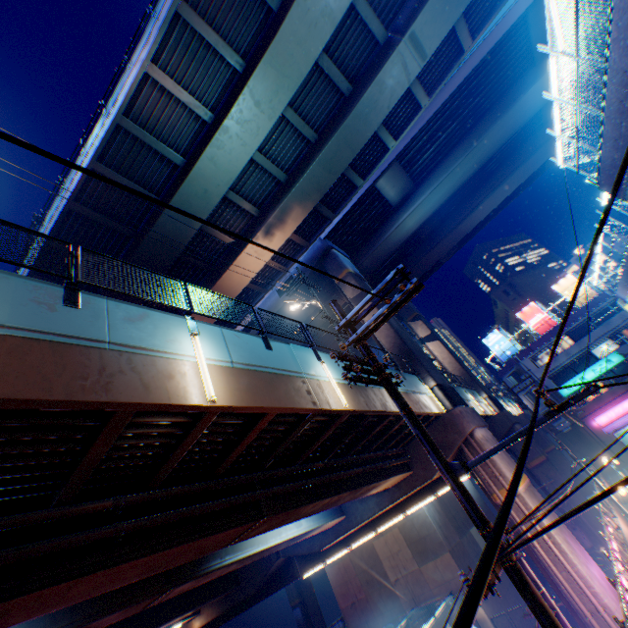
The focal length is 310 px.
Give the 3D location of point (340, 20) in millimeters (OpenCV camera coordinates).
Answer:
(1227, -13359, 14273)

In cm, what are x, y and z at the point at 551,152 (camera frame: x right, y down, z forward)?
(2232, -1514, 2945)

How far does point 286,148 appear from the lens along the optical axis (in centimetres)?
1886

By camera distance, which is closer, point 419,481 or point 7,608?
point 7,608

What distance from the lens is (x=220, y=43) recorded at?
46.3 ft

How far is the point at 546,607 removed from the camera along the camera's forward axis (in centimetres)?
372

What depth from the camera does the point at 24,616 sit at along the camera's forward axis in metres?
6.25

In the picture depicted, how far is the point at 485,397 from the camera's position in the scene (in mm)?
29000

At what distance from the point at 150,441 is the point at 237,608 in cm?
2729

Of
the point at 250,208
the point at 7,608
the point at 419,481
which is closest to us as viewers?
the point at 7,608

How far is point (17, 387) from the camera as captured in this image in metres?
4.34

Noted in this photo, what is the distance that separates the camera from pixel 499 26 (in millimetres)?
21188

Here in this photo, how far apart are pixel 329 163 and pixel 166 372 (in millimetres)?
16891

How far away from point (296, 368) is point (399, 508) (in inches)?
583

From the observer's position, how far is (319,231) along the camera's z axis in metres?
24.7

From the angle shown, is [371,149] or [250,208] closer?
[250,208]

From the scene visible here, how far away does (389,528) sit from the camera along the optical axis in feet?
90.1

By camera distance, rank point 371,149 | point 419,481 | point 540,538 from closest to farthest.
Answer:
point 540,538, point 419,481, point 371,149

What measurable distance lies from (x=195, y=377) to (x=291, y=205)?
1572 centimetres

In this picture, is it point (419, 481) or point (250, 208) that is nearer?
point (419, 481)

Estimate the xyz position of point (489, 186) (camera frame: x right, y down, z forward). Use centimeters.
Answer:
(1677, -1217, 3006)

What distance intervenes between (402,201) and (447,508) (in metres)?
28.2

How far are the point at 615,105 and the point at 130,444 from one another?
1687 cm
